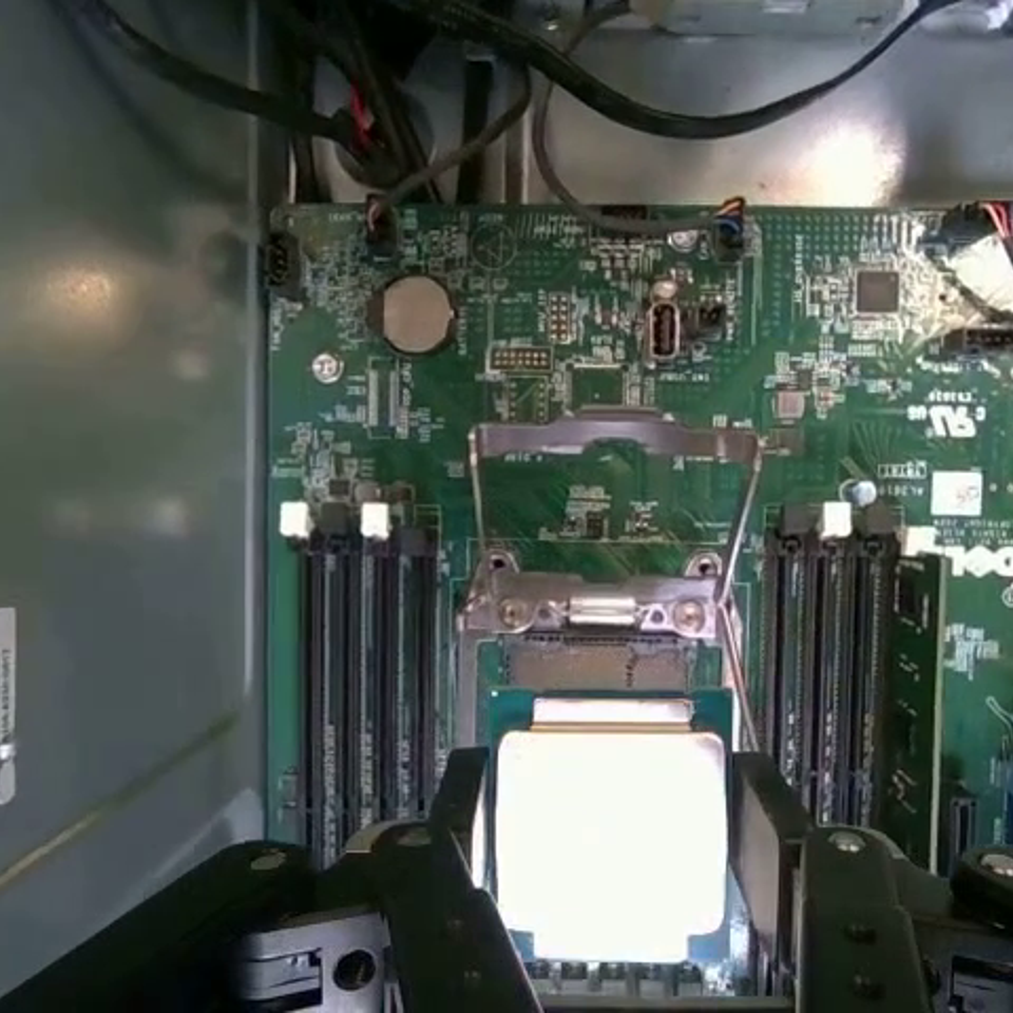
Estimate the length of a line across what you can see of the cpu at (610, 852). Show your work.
Physical span ≈ 4.2 cm
Opposite edges: (610, 699), (610, 961)
Span in the image = 961 − 699 = 262 px
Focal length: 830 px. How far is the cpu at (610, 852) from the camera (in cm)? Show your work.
Distance = focal length × physical span ÷ span in the image = 830 × 4.2 ÷ 262 = 13.3 cm
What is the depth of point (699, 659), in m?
0.222
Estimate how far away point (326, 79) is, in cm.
23.5
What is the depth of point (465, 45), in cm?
23.0
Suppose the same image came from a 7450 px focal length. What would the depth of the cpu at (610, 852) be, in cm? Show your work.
Distance = focal length × physical span ÷ span in the image = 7450 × 4.2 ÷ 262 = 119.4 cm
